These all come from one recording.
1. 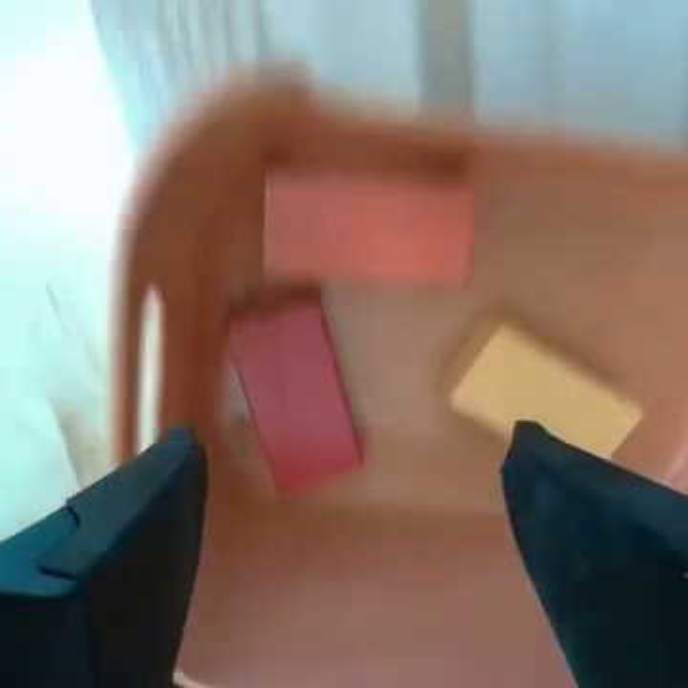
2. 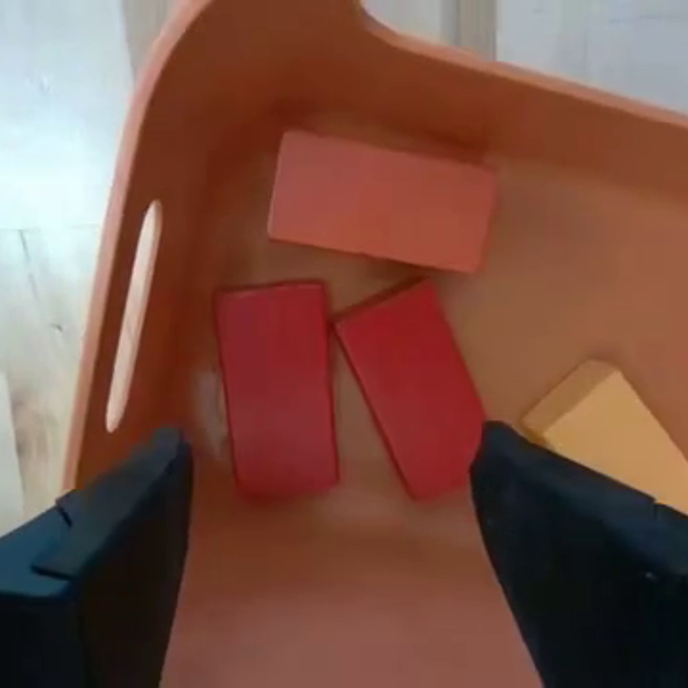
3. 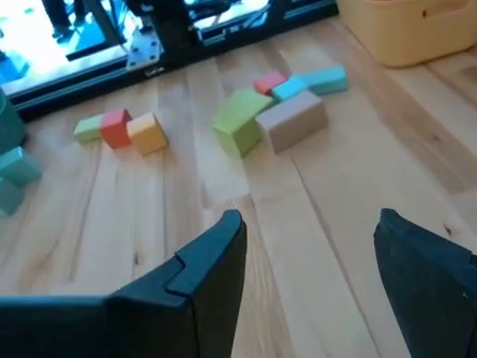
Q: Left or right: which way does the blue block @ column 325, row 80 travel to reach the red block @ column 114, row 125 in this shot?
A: Left.
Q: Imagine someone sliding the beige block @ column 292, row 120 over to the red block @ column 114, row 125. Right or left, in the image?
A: Left.
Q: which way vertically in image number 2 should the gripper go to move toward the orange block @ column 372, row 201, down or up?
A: Up.
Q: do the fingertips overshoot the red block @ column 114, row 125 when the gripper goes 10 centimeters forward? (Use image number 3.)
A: No.
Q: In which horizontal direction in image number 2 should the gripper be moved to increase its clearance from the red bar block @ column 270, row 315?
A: Right.
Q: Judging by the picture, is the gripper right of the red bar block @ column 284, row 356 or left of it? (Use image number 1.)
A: Right.
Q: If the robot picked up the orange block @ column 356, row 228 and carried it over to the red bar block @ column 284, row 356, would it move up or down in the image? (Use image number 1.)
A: Down.
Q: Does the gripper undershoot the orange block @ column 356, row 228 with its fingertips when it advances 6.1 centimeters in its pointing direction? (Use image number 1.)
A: Yes.
